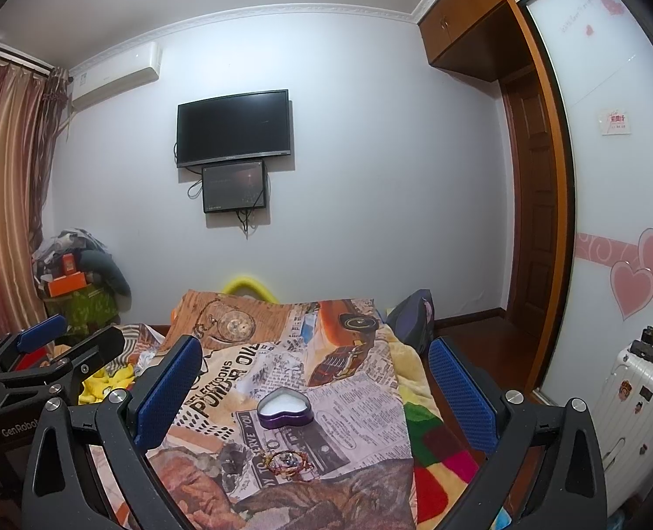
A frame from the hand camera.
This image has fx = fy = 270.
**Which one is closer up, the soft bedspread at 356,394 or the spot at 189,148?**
soft bedspread at 356,394

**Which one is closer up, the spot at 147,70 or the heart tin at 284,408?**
heart tin at 284,408

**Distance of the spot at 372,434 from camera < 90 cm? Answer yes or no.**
Yes

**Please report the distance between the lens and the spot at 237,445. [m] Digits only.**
0.347

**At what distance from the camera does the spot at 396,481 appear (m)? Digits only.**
0.272

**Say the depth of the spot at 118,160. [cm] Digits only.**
136.9

